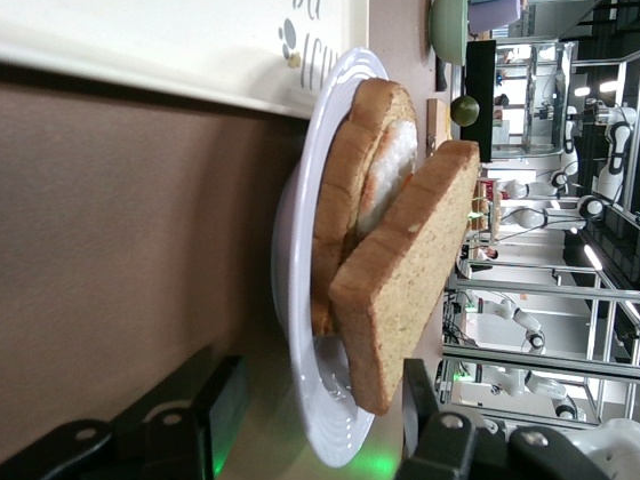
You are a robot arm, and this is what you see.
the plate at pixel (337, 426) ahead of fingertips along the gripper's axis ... 4.5 centimeters
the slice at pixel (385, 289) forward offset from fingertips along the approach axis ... 2.3 centimeters
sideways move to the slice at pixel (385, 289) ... Right 2.5 centimeters
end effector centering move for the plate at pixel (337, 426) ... Right 0.4 centimeters and down 3.8 centimeters
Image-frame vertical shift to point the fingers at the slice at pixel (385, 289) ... Up
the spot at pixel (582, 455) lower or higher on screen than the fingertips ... Lower
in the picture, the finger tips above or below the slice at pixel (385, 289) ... Below
